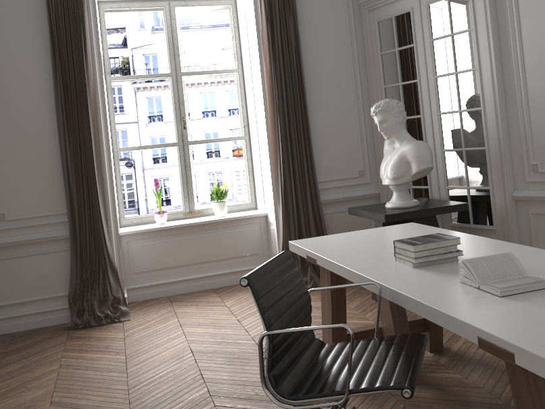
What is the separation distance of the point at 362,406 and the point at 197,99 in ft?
22.0

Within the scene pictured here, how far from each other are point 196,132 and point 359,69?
12.4 feet

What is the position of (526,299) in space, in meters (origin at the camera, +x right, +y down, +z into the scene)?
(0.90, 0.33, 2.14)

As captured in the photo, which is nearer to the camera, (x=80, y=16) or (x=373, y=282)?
(x=373, y=282)

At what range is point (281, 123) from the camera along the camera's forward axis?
226 inches

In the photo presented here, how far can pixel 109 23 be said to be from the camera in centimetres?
872

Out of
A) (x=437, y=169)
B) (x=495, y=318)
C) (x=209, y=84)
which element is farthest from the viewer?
(x=209, y=84)

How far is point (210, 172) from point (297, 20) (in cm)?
393

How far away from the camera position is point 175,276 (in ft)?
19.9

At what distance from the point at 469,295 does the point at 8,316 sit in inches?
171

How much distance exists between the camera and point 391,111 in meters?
4.88

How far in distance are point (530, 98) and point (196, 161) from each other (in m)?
5.67

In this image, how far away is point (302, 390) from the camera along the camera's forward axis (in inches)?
86.1

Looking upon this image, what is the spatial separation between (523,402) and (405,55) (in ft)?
13.8

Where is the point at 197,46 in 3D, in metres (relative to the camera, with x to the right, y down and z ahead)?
(-1.17, -2.44, 9.08)

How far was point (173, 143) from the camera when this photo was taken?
20.6 ft

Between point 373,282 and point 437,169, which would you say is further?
point 437,169

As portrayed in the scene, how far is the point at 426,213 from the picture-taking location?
15.6ft

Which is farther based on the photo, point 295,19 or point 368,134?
point 368,134

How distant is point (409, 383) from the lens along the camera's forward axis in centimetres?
204

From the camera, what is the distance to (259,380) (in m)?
3.67

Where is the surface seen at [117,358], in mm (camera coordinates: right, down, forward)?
(-1079, 1069, 4369)

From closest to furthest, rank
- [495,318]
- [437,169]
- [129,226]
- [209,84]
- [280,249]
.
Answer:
[495,318]
[437,169]
[280,249]
[129,226]
[209,84]
